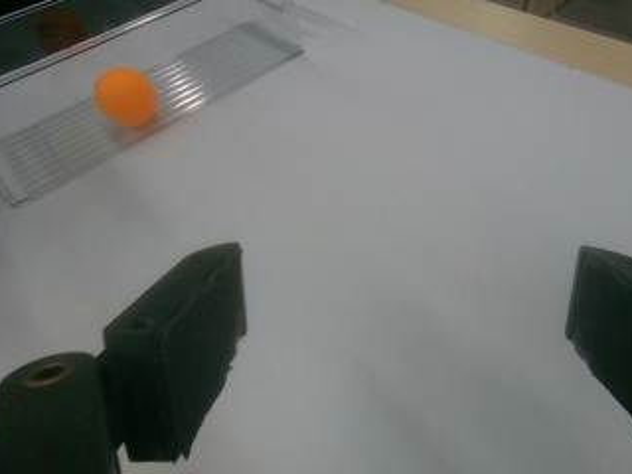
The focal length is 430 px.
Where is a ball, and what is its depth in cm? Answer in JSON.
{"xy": [125, 95], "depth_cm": 30.0}
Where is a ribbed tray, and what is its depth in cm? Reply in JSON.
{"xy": [226, 60], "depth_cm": 37.2}
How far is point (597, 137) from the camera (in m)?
0.273
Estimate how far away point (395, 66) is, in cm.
34.7
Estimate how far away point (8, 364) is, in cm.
21.1
